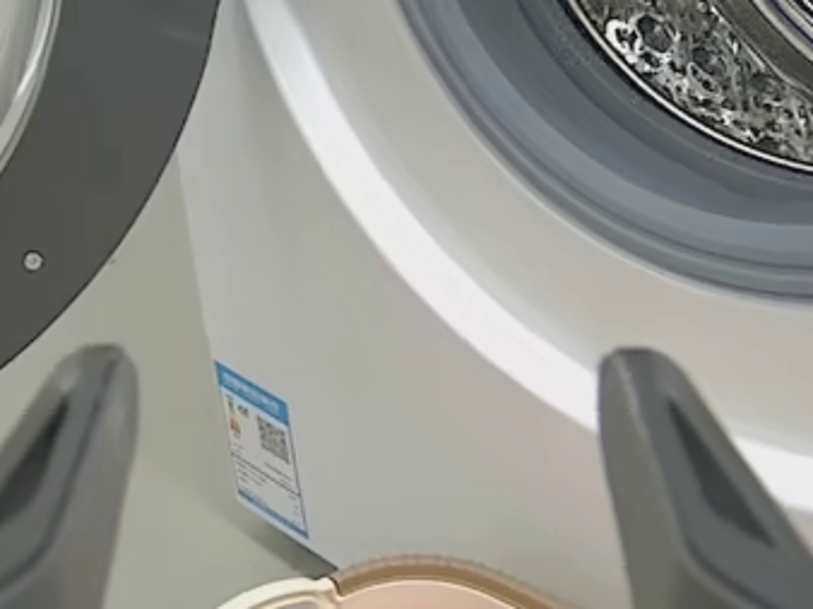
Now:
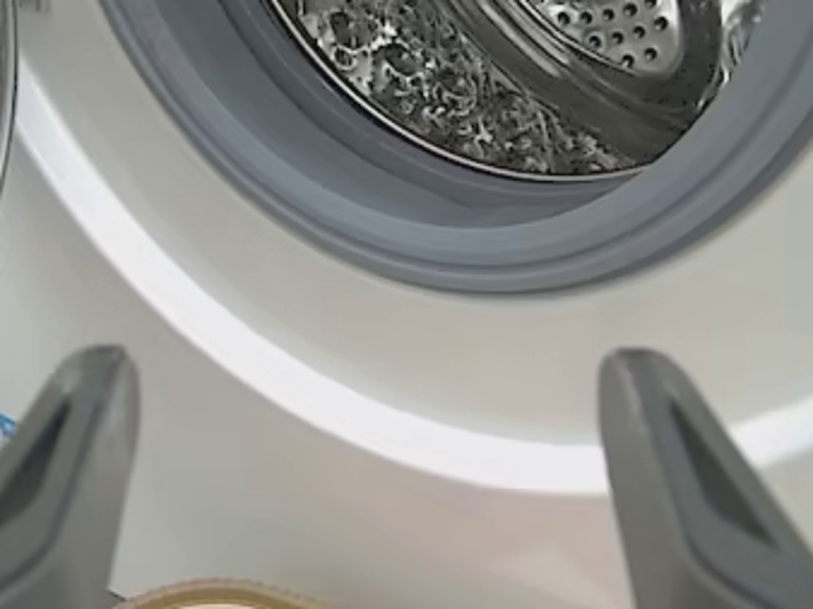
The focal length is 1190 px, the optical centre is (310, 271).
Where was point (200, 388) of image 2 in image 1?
[442, 363]
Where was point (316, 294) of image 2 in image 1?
[575, 276]
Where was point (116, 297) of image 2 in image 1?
[363, 259]
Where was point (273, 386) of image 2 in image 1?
[516, 366]
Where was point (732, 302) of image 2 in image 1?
out of view
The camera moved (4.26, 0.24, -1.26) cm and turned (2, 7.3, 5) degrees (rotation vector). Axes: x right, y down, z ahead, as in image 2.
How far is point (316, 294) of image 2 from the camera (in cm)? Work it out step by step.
In image 1: (575, 276)
Lens distortion: small
Corrected for the turn = (575, 276) rotated by (-2, -7.3, -5) degrees = (421, 301)
Parallax in x = 421 - 316 = 105 px
Pixels from centre = 421 - 310 = 111 px
Depth = (focal length * move right - pixels from centre * move ahead) / parallax = (1190 * 4.26 - 111 * (-1.26)) / 105 = (5069.4 - (-139.86)) / 105 = 5209.26 / 105 = 49.6 cm
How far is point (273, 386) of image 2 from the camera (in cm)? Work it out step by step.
In image 1: (516, 366)
Lens distortion: small
Corrected for the turn = (516, 366) rotated by (-2, -7.3, -5) degrees = (372, 395)
Parallax in x = 372 - 273 = 99 px
Pixels from centre = 372 - 310 = 62 px
Depth = (focal length * move right - pixels from centre * move ahead) / parallax = (1190 * 4.26 - 62 * (-1.26)) / 99 = (5069.4 - (-78.12)) / 99 = 5147.52 / 99 = 52.0 cm
